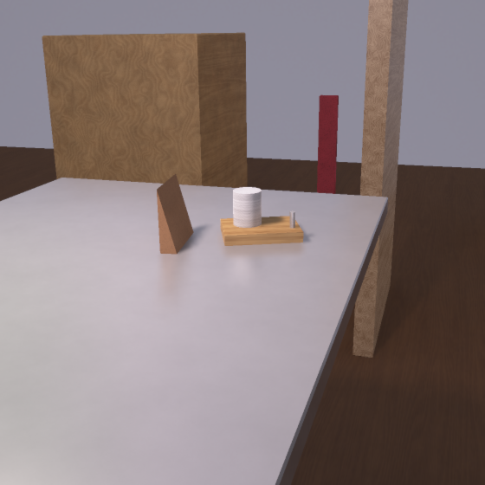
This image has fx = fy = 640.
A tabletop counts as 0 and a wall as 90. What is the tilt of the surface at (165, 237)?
about 89°
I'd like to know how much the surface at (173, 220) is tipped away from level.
about 75°
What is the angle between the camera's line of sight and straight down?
about 72°
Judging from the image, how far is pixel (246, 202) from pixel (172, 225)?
about 0.108 meters
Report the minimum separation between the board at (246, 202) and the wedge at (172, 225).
about 0.039 meters
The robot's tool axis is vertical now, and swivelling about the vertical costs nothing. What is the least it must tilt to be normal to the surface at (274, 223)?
about 0°
